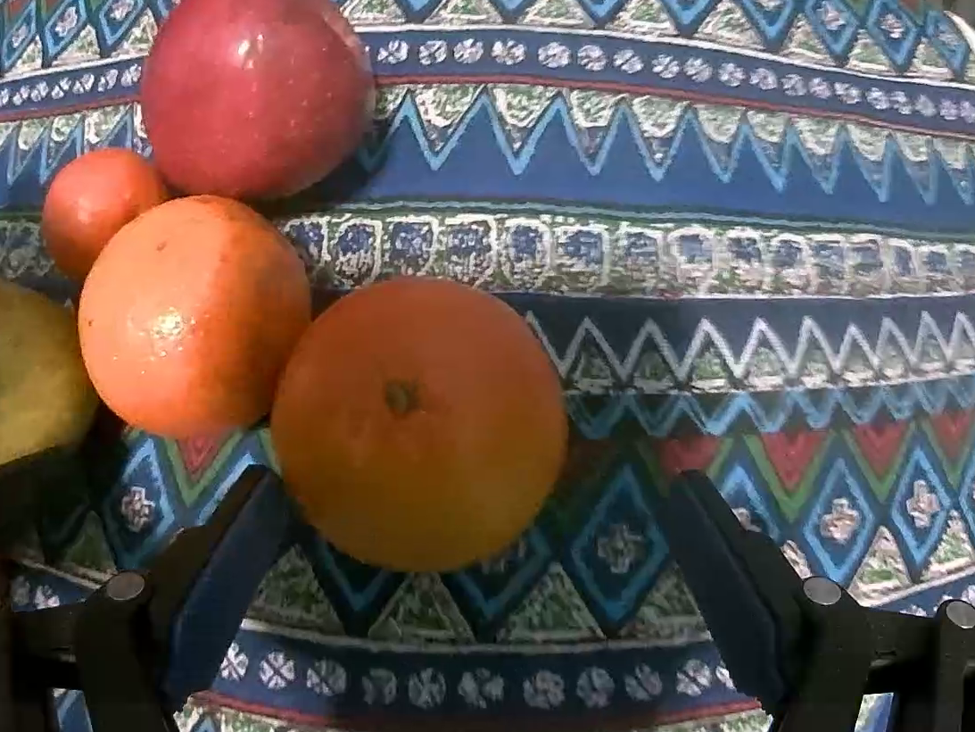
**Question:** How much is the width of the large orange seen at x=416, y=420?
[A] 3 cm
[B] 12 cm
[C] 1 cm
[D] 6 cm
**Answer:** D

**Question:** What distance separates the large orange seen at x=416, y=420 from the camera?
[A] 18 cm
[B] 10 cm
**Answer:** B

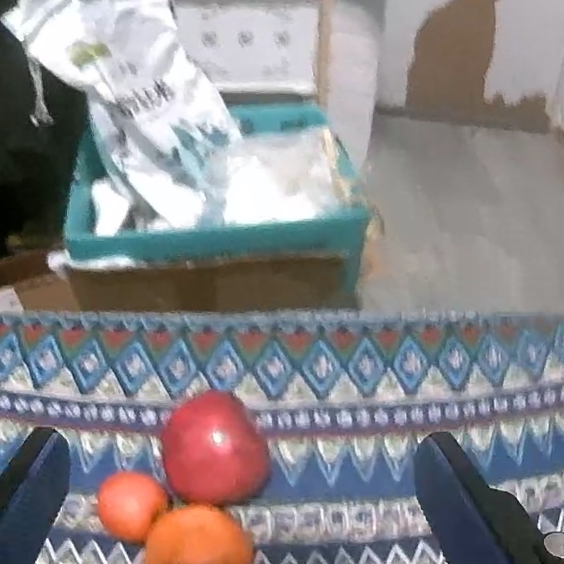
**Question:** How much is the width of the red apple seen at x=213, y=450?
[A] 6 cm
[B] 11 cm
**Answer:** A

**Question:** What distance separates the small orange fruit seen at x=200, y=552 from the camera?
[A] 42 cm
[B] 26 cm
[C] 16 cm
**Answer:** B

